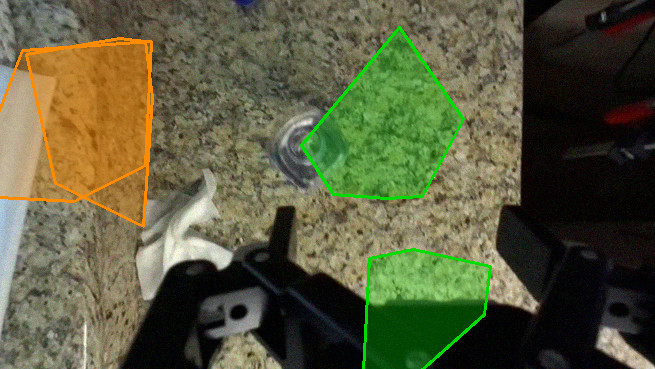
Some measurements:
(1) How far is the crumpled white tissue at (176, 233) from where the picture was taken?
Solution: about 0.432 meters
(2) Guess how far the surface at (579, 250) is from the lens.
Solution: about 0.119 meters
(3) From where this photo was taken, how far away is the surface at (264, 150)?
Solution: about 0.462 meters
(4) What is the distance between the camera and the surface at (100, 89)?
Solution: about 0.381 meters
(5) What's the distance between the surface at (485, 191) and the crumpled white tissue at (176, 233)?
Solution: about 0.378 meters
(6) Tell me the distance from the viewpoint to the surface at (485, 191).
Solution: about 0.472 meters
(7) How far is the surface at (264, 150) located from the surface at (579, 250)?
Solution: about 0.385 meters
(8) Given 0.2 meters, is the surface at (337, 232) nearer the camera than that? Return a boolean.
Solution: false
